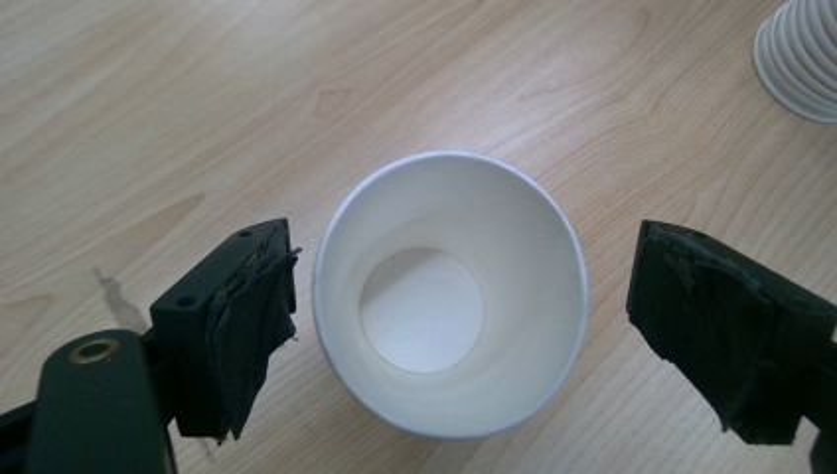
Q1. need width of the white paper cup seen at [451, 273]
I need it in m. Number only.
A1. 0.069

